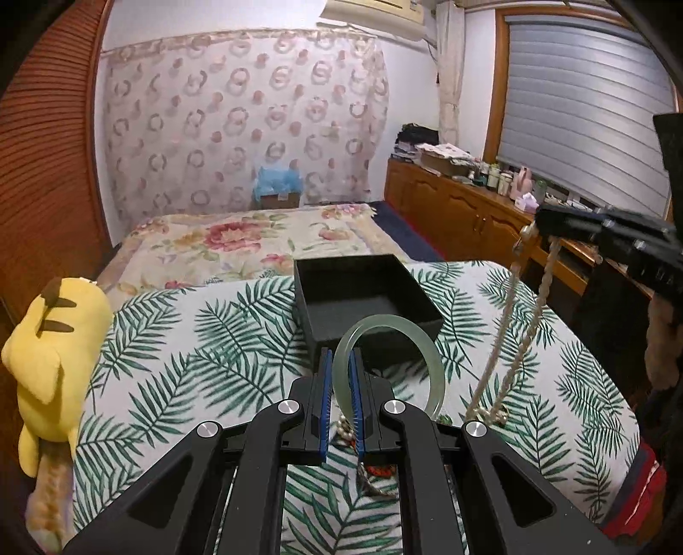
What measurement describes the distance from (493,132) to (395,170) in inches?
36.19

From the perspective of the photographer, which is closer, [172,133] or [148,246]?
[148,246]

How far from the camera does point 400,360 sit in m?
0.26

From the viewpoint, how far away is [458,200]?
1506 millimetres

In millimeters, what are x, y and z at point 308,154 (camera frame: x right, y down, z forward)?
(-256, -1076, 1878)

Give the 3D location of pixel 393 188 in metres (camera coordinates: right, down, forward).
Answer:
(0.459, -0.901, 2.160)

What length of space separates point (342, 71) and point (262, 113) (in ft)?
2.34

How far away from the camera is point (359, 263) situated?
321 mm

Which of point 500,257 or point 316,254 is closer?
point 316,254

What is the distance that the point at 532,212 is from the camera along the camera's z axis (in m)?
1.14

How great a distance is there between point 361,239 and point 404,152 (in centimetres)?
131.1

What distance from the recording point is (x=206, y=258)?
917 mm

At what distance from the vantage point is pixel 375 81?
163.2 cm

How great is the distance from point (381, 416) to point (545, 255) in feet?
4.53

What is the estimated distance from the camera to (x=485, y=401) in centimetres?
22.4

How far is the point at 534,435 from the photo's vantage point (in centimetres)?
18.5

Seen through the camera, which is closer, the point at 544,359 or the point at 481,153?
the point at 544,359

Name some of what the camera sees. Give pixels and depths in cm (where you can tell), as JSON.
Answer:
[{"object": "bangle", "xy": [431, 363]}, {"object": "box", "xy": [366, 299], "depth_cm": 34.3}]
